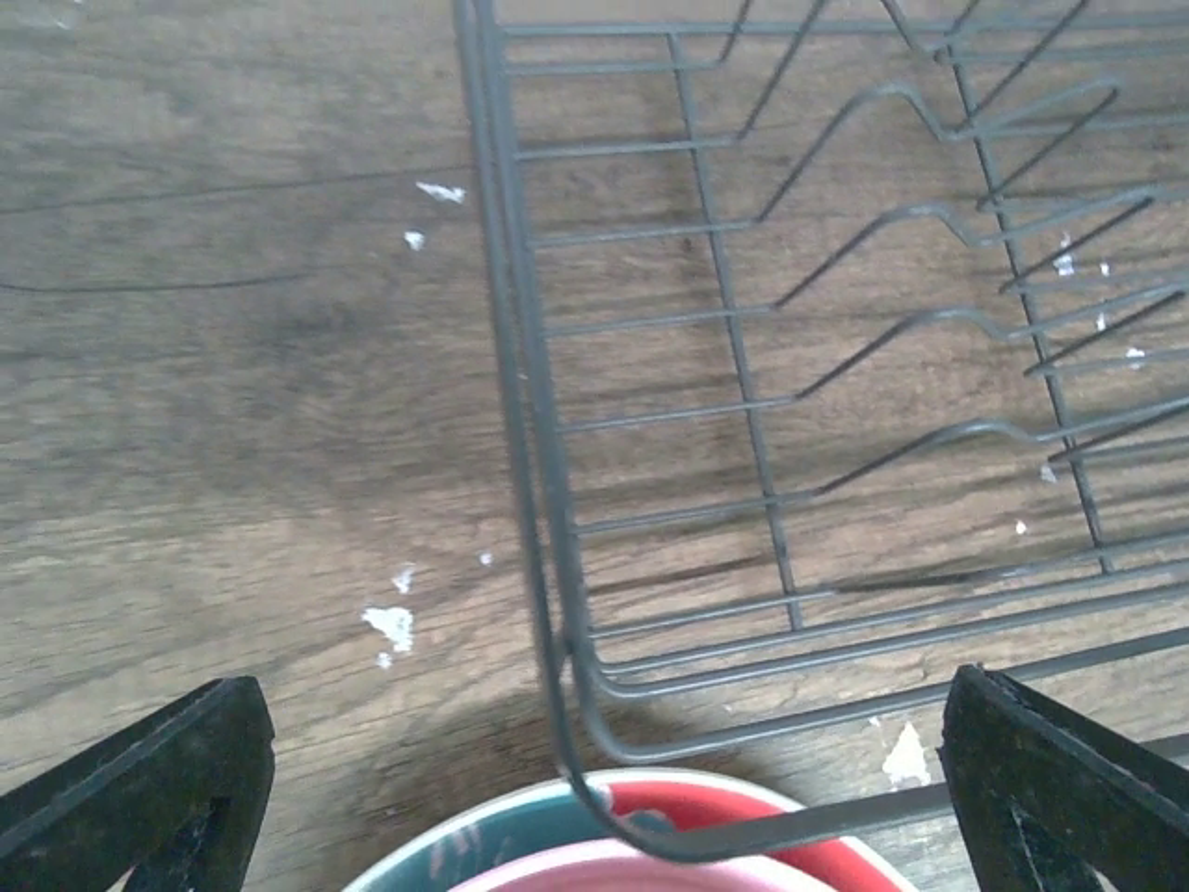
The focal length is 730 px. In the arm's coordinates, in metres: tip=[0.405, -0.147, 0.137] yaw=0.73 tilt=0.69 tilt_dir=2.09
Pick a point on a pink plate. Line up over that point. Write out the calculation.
Pink plate: at (604, 865)
Going straight down, the gripper lands at: (537, 670)
Offset right in the image: about 0.014 m
Offset up in the image: about -0.043 m
Image right, in the arm's axes = (cos(yaw), sin(yaw)) = (cos(0.73), sin(0.73)) = (0.745, 0.667)
Image up, in the arm's axes = (-sin(yaw), cos(yaw)) = (-0.667, 0.745)
Move = offset right * image right + offset up * image up = 0.014 * (0.745, 0.667) + (-0.043) * (-0.667, 0.745) = (0.039, -0.023) m
Goal = tip + move = (0.405, -0.147) + (0.039, -0.023) = (0.444, -0.170) m
Length of the move = sqrt(0.039^2 + (-0.023)^2) = 0.045 m
Lined up before moving (within 0.02 m)? 0.045 >= 0.02, so no
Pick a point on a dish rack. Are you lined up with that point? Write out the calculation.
Dish rack: at (695, 621)
Going straight down, the gripper lands at: (537, 670)
Offset right in the image: about 0.049 m
Offset up in the image: about 0.014 m
Image right, in the arm's axes = (cos(yaw), sin(yaw)) = (cos(0.73), sin(0.73)) = (0.745, 0.667)
Image up, in the arm's axes = (-sin(yaw), cos(yaw)) = (-0.667, 0.745)
Move = offset right * image right + offset up * image up = 0.049 * (0.745, 0.667) + 0.014 * (-0.667, 0.745) = (0.027, 0.043) m
Goal = tip + move = (0.405, -0.147) + (0.027, 0.043) = (0.432, -0.104) m
Length of the move = sqrt(0.027^2 + 0.043^2) = 0.051 m
Lined up (within 0.02 m)? 0.051 >= 0.02, so no
